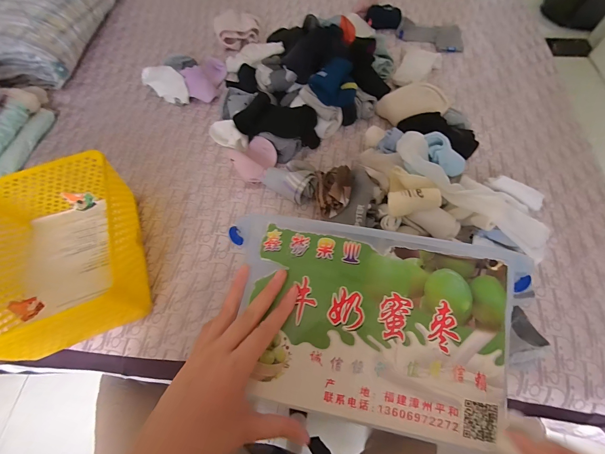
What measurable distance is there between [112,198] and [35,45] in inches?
19.93

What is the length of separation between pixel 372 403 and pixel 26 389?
3.672 feet

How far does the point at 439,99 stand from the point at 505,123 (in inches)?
6.39

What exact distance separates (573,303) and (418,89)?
461mm

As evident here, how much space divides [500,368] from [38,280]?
2.197ft

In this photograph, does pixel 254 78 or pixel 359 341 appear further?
pixel 254 78

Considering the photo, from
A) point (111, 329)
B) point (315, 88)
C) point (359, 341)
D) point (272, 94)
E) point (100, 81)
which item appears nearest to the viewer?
point (359, 341)

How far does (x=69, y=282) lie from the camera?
491 mm

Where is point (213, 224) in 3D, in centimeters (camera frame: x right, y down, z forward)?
(-16.8, -0.5, 54.0)

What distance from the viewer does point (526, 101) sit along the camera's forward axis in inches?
24.44

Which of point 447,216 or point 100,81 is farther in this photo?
point 100,81

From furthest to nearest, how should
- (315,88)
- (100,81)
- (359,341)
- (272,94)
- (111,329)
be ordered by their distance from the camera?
(100,81)
(272,94)
(315,88)
(111,329)
(359,341)

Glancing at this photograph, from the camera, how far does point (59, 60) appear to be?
0.667 m

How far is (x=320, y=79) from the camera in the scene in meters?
0.536

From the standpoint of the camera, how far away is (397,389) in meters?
0.258

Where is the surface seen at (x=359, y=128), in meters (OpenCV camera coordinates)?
(0.124, -0.216, 0.628)

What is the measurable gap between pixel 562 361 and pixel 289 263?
429 mm

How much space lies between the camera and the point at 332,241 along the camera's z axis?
296mm

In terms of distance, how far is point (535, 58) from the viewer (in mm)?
685

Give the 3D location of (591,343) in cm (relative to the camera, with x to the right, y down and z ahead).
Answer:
(42.1, 17.0, 41.9)

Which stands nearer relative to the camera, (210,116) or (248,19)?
(210,116)

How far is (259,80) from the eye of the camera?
668 millimetres

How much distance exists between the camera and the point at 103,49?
762 mm
